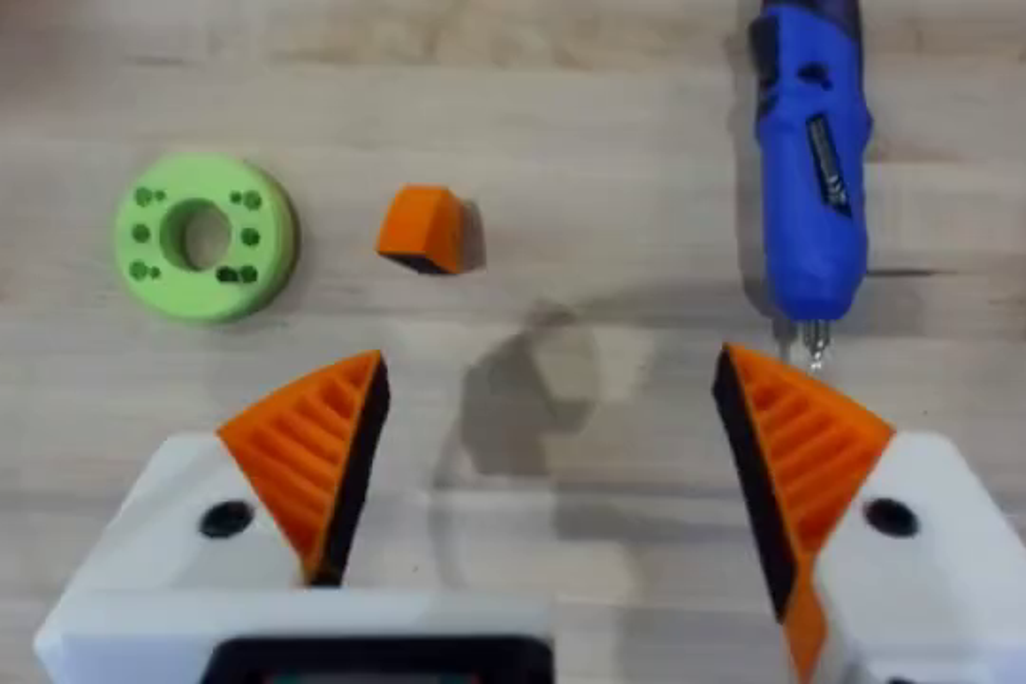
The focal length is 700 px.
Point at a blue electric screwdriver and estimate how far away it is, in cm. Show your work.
Location: (812, 113)
Edge pixels: (764, 186), (860, 180)
Apparent size = sqrt((860 - 764)^2 + (186 - 180)^2) = 96 px
True size ≈ 4.3 cm
Distance from the camera = focal length * true size / apparent size = 700 * 4.3 / 96 = 31.4 cm
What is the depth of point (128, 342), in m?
0.37
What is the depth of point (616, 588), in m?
0.36
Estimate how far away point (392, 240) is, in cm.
28.4
